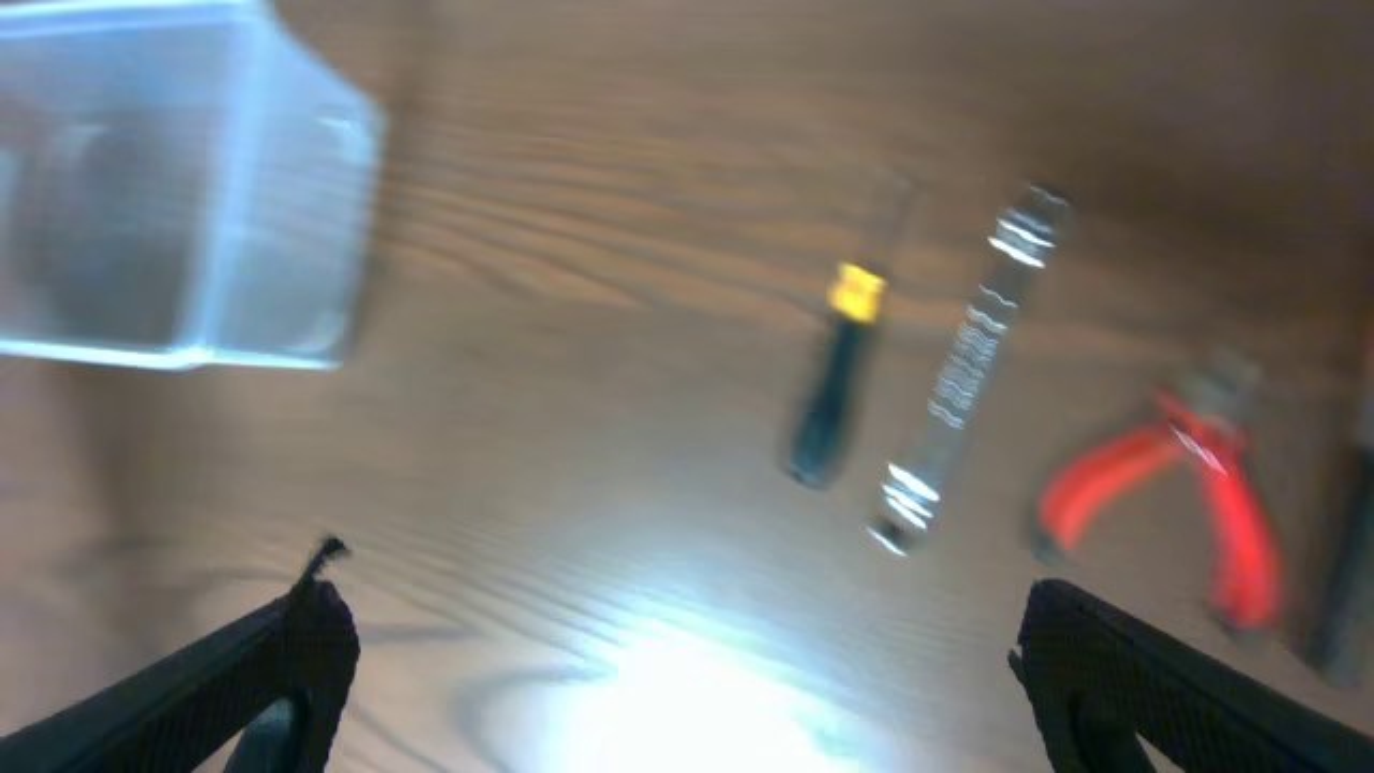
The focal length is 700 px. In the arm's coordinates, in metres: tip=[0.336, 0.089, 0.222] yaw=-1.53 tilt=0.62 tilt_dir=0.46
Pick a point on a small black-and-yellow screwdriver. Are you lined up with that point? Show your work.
Small black-and-yellow screwdriver: at (861, 282)
Where the gripper would land if lowered vertically: (829, 526)
Offset right in the image: about 0.019 m
Offset up in the image: about 0.111 m
Image right, in the arm's axes = (cos(yaw), sin(yaw)) = (cos(-1.53), sin(-1.53)) = (0.041, -0.999)
Image up, in the arm's axes = (-sin(yaw), cos(yaw)) = (0.999, 0.041)
Move = offset right * image right + offset up * image up = 0.019 * (0.041, -0.999) + 0.111 * (0.999, 0.041) = (0.112, -0.014) m
Target = tip + move = (0.336, 0.089) + (0.112, -0.014) = (0.448, 0.075) m
Distance to move = sqrt(0.112^2 + (-0.014)^2) = 0.113 m
Lined up (within 0.02 m)? 0.113 >= 0.02, so no
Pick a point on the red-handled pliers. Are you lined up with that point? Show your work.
Red-handled pliers: at (1205, 404)
Where the gripper would land if lowered vertically: (829, 526)
Offset right in the image: about 0.150 m
Offset up in the image: about 0.051 m
Image right, in the arm's axes = (cos(yaw), sin(yaw)) = (cos(-1.53), sin(-1.53)) = (0.041, -0.999)
Image up, in the arm's axes = (-sin(yaw), cos(yaw)) = (0.999, 0.041)
Move = offset right * image right + offset up * image up = 0.150 * (0.041, -0.999) + 0.051 * (0.999, 0.041) = (0.057, -0.148) m
Target = tip + move = (0.336, 0.089) + (0.057, -0.148) = (0.393, -0.059) m
Distance to move = sqrt(0.057^2 + (-0.148)^2) = 0.159 m
Lined up (within 0.02 m)? 0.159 >= 0.02, so no
